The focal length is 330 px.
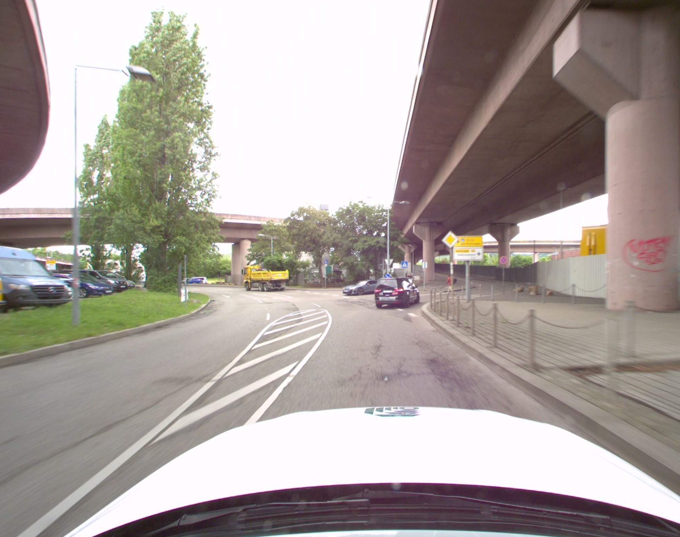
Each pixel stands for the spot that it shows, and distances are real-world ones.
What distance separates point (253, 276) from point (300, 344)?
3898cm

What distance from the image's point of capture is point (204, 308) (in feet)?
75.5

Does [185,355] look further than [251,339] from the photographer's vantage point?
No

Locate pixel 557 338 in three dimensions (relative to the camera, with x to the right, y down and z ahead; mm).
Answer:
(4663, 1482, 6515)

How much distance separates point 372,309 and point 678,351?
13939mm

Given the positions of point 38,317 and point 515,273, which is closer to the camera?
point 38,317

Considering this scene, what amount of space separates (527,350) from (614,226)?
312 inches

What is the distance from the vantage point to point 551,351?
5.52 meters

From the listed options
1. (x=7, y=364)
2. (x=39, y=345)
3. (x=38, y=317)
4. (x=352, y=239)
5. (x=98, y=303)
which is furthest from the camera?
(x=352, y=239)

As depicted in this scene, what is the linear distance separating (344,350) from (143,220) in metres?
31.7

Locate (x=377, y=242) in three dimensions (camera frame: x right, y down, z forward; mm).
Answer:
(5927, -3861, 49803)

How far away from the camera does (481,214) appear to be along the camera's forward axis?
6082cm

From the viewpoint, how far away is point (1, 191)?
42.9 metres

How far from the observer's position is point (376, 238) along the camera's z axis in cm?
4451

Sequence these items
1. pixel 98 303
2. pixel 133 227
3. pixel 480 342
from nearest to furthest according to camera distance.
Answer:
pixel 480 342 → pixel 98 303 → pixel 133 227

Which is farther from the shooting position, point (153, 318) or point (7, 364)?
point (153, 318)

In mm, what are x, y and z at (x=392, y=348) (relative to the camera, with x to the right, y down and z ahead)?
(1240, 1834, 7539)

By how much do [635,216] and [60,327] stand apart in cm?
1808

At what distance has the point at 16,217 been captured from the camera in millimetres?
57561

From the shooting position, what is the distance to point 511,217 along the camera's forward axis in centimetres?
5047

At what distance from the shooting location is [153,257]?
117ft

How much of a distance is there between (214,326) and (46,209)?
59.7 metres

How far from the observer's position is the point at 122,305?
685 inches
